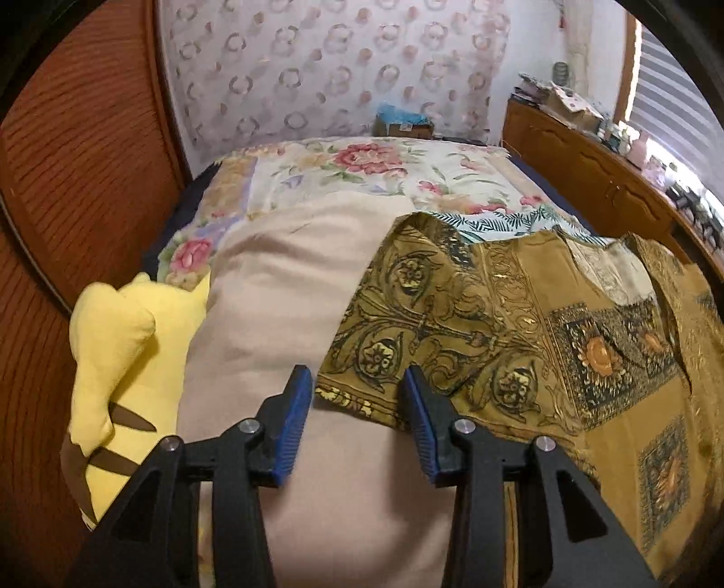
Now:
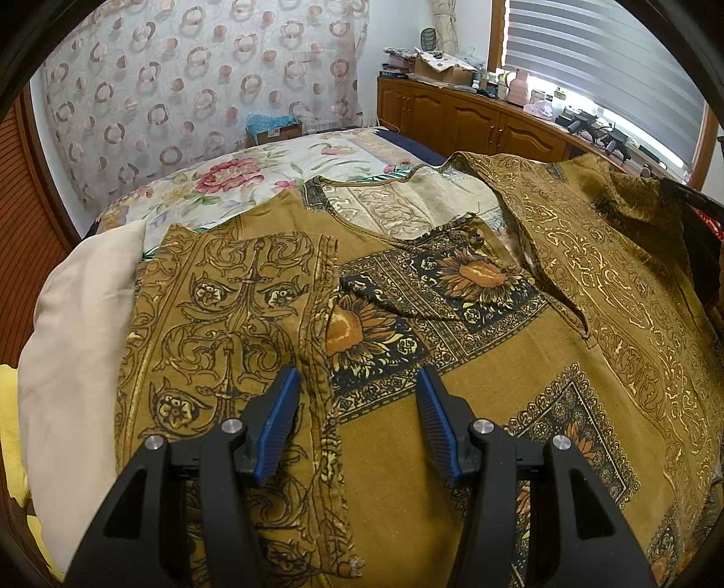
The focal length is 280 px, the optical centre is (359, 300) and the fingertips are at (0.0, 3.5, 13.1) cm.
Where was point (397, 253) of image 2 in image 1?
[616, 313]
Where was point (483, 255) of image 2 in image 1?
[652, 329]
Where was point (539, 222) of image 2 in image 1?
[675, 310]
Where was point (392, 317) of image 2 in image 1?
[621, 358]
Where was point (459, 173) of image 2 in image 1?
[630, 252]
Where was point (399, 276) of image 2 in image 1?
[620, 331]
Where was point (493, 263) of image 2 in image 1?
[657, 337]
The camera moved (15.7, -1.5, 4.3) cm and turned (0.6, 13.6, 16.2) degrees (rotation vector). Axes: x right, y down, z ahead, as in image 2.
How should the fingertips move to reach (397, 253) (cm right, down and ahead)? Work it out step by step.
Match in image 1: (616, 313)
Lens distortion: too large to triangulate
Depth by eye ≈ 17.8 cm
Right of the camera = (x - centre x) · depth / focal length = (397 - 359) · 17.8 / 280 = 2.4 cm
Down from the camera = (y - centre y) · depth / focal length = (253 - 300) · 17.8 / 280 = -3.0 cm
From the fingertips = (right, down, depth) - fingertips = (2.4, -3.0, 17.8) - (0.0, 3.5, 13.1) = (2.4, -6.5, 4.7) cm
Between the fingers? no
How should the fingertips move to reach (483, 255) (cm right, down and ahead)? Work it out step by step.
Match in image 1: (652, 329)
Lens distortion: too large to triangulate
Depth by eye ≈ 17.3 cm
Right of the camera ≈ 8.3 cm
Down from the camera ≈ -3.0 cm
From the fingertips = (right, down, depth) - fingertips = (8.3, -3.0, 17.3) - (0.0, 3.5, 13.1) = (8.3, -6.5, 4.2) cm
Between the fingers? no
